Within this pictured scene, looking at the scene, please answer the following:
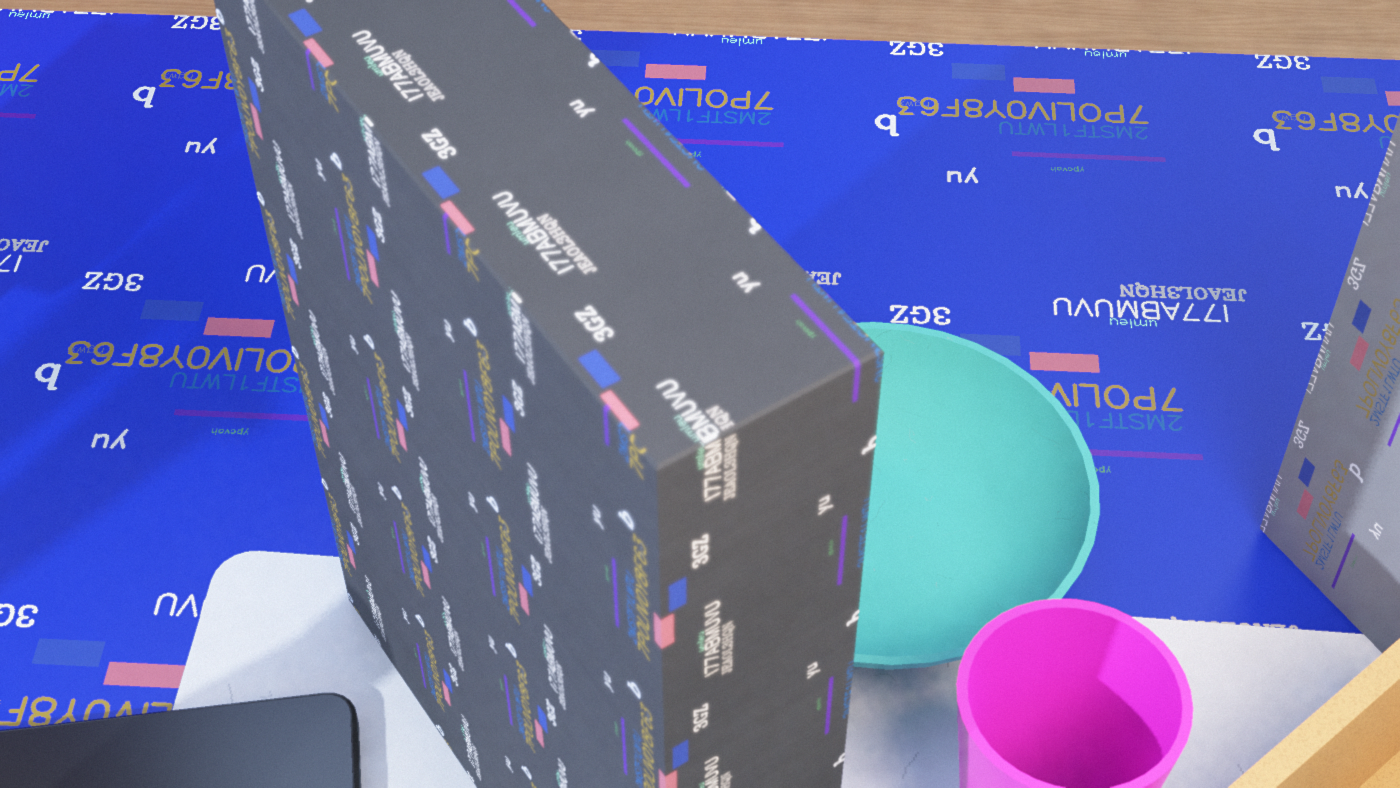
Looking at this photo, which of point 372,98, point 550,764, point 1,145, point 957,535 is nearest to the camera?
point 372,98

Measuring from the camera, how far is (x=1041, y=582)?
0.69 metres

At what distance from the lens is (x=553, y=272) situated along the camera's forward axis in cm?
42.2

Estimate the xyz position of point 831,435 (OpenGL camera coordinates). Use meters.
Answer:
(0.026, -0.008, -0.418)

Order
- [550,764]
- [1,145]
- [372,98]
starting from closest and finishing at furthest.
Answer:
1. [372,98]
2. [550,764]
3. [1,145]

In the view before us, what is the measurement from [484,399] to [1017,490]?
30.7 cm

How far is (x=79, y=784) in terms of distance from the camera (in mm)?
659

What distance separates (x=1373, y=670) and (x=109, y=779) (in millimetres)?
388

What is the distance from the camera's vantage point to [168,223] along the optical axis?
2.734 feet

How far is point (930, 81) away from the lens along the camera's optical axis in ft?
2.91

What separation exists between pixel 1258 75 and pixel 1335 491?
267 millimetres

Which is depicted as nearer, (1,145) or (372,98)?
(372,98)

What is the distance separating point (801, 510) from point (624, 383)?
0.05m

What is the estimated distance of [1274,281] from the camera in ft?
2.66

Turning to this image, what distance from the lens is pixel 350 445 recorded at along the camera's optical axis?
605 millimetres

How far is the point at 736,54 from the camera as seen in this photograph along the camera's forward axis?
899 mm

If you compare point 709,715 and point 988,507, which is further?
point 988,507

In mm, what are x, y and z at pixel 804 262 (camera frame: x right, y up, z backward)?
(41, 51, -819)

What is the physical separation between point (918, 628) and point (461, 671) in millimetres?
170

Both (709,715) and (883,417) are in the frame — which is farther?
(883,417)

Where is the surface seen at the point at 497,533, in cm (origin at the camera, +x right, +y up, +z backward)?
(-4.9, -3.4, -50.8)

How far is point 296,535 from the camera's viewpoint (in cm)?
73.3

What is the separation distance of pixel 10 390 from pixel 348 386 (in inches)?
10.12
